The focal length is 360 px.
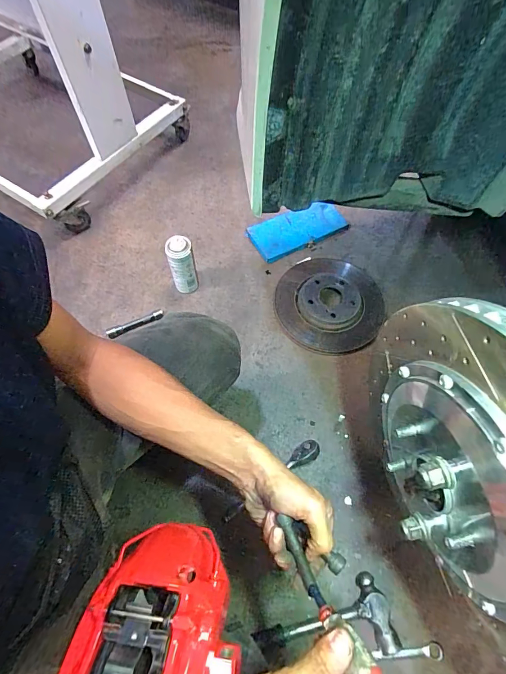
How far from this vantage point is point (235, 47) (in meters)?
1.585

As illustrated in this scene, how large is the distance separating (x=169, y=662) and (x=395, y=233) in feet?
3.690

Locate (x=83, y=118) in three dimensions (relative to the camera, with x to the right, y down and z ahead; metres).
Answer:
(-0.429, -0.553, 0.912)

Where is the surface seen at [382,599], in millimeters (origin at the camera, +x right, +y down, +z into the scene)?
(236, 478, 657)

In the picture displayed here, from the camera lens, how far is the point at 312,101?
1.391 ft

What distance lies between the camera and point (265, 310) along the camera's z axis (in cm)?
97.1

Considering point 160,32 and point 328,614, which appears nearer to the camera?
point 328,614

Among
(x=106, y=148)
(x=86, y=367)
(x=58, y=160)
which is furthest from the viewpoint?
(x=58, y=160)

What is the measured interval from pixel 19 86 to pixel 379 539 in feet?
6.097

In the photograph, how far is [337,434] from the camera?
82.3 cm

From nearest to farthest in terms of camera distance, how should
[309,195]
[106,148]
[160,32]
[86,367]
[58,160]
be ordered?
[86,367] → [309,195] → [106,148] → [58,160] → [160,32]

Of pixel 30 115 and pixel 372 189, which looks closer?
pixel 372 189

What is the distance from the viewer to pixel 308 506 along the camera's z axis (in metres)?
0.345

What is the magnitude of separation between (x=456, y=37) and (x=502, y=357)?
36.6cm

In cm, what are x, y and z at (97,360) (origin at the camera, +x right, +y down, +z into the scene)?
(-18.0, 2.7, 41.9)

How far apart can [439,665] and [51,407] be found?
78.4 cm

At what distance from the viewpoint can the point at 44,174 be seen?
1.263 m

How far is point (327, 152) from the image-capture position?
499mm

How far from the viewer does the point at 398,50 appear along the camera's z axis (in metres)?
0.398

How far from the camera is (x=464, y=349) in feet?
1.060

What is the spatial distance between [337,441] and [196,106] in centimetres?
139.5

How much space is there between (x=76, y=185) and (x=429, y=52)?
3.021 feet

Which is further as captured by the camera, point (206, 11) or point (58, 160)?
point (206, 11)
